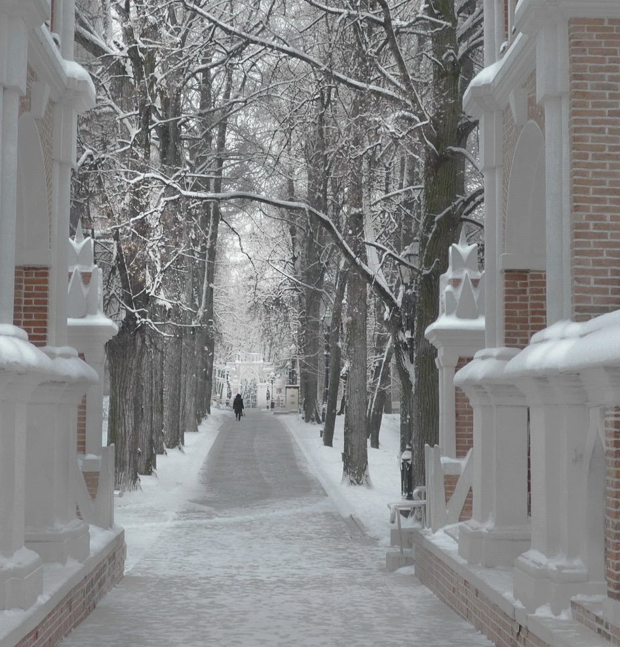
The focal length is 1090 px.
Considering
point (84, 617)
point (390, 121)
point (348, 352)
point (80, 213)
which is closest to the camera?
point (84, 617)

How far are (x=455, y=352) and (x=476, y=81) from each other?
3.36 metres

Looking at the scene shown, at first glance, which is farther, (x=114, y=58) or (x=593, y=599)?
(x=114, y=58)

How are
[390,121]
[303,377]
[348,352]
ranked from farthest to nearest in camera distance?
[303,377]
[348,352]
[390,121]

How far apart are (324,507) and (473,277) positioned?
26.1 feet

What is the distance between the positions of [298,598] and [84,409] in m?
3.60

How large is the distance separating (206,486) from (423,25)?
10.5m

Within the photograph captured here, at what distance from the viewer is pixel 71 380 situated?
30.8 feet

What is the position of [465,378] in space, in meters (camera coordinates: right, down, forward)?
(1.43, 0.51, 10.13)

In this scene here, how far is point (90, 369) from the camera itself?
1023 cm

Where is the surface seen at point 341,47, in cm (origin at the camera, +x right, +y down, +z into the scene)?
(45, -393, 1564)

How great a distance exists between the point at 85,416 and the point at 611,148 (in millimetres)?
7155

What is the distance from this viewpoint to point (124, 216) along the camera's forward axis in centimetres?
1740

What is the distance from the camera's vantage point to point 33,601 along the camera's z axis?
7.59 metres

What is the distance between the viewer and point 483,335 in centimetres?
1242

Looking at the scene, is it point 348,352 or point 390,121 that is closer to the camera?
point 390,121

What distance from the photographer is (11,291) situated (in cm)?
777

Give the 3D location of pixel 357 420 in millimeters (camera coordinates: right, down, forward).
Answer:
(928, 1892, 21356)

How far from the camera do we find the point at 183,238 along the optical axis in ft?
65.7

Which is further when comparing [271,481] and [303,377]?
[303,377]

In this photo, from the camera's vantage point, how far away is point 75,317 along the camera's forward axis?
12111 mm

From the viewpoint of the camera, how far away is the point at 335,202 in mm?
17452

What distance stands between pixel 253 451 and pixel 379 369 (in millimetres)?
4265
